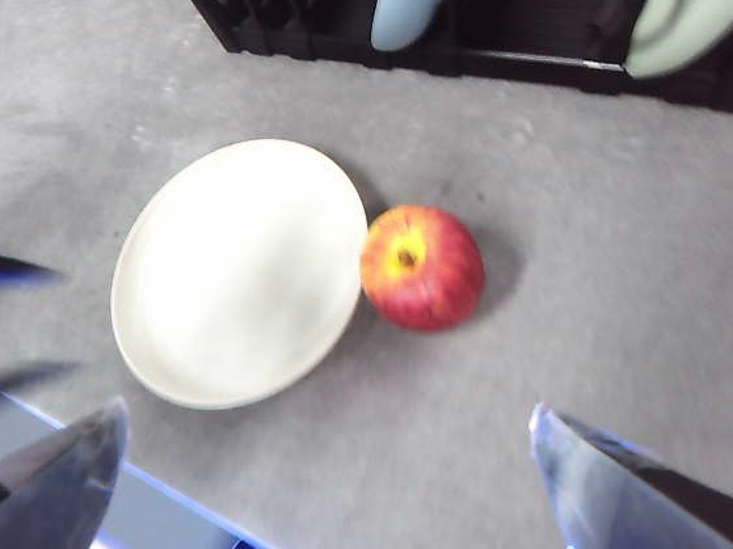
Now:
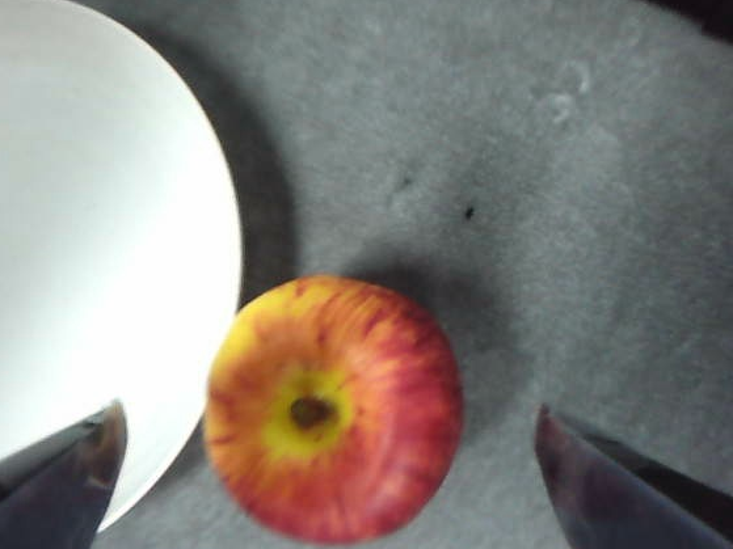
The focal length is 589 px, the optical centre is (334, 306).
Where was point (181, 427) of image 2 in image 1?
[343, 316]
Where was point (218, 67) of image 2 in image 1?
[343, 159]
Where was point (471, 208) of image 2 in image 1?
[480, 194]
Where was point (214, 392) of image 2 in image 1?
[361, 259]
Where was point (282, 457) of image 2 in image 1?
[394, 275]
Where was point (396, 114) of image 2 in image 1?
[435, 160]
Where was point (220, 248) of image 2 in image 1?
[354, 229]
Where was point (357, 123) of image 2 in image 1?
[416, 169]
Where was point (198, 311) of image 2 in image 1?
[345, 264]
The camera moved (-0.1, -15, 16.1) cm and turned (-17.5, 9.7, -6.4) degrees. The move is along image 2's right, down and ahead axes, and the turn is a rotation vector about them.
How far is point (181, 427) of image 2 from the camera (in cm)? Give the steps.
In image 1: (343, 316)
Lens distortion: small
With the camera's turn undone = (343, 316) rotated by (17.5, -9.7, 6.4) degrees = (249, 125)
Parallax in y = 125 - 427 = -302 px
Pixels from centre = 125 - 306 = -181 px
Depth = (focal length · move down - pixels from centre · move ahead) / parallax = (589 · (-15) - (-181) · 16.1) / (-302) = (-8835 - (-2914.1)) / (-302) = -5920.9 / (-302) = 19.6 cm
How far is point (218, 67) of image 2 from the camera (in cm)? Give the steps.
In image 1: (343, 159)
Lens distortion: small
With the camera's turn undone = (343, 159) rotated by (17.5, -9.7, 6.4) degrees = (266, -62)
Parallax in y = -62 - 67 = -129 px
Pixels from centre = -62 - 306 = -368 px
Depth = (focal length · move down - pixels from centre · move ahead) / parallax = (589 · (-15) - (-368) · 16.1) / (-129) = (-8835 - (-5924.8)) / (-129) = -2910.2 / (-129) = 22.6 cm
